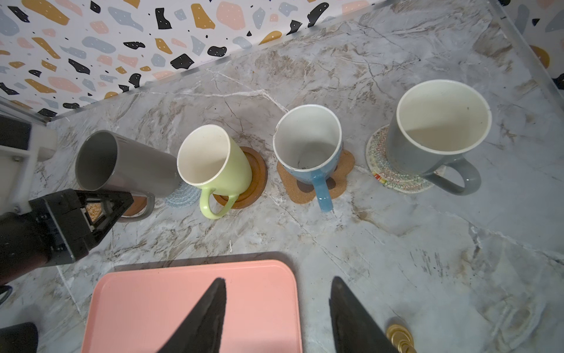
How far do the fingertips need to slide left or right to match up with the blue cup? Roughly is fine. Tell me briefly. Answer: Estimate: 49mm to the right.
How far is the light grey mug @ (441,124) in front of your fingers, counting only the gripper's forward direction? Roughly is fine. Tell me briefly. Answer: Estimated 181mm.
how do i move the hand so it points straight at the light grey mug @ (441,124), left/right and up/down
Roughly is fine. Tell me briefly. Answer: Shift 205mm to the right and 30mm up.
